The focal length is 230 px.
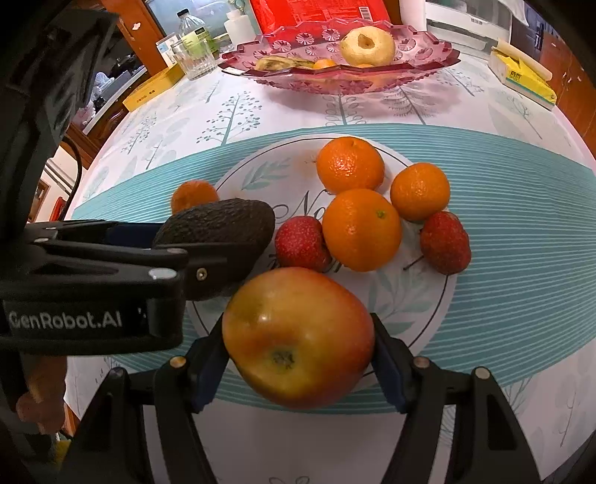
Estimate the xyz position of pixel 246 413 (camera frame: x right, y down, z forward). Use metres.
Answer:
(-0.033, 0.100, 0.116)

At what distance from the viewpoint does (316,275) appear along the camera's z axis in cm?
9.3

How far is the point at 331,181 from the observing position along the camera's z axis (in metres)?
0.13

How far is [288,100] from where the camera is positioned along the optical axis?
224 mm

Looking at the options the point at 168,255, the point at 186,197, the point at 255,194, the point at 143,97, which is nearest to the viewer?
the point at 168,255

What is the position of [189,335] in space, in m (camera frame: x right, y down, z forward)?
(-0.079, 0.057, 0.144)

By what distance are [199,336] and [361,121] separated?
0.758 feet

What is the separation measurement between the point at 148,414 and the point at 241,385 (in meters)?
0.10

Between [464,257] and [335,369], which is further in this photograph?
[464,257]

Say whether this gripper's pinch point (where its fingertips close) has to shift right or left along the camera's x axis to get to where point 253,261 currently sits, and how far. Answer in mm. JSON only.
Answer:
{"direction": "left", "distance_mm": 26}

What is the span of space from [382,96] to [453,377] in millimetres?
267

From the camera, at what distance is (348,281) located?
135 mm

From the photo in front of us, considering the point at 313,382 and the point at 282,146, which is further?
the point at 282,146

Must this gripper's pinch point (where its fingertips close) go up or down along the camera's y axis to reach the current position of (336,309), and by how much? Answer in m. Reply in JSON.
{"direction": "up", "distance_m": 0.017}

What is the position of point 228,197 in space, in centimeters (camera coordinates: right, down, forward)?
(-6.0, -5.0, 18.2)

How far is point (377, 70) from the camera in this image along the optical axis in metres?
0.11

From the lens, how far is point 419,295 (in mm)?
122

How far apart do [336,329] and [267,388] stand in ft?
0.12

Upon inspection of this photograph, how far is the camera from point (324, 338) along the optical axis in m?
0.07

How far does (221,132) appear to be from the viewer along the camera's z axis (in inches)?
8.90

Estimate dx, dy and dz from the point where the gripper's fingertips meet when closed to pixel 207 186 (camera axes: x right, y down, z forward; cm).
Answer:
(-6.9, -8.9, 2.5)

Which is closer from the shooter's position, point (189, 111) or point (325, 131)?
point (325, 131)

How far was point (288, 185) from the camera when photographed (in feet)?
0.56

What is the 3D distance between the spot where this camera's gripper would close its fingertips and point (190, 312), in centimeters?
8.3

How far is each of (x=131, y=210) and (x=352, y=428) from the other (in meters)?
0.30

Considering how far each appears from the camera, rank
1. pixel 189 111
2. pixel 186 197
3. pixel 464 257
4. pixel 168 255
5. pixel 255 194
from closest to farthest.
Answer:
pixel 168 255 < pixel 464 257 < pixel 186 197 < pixel 255 194 < pixel 189 111
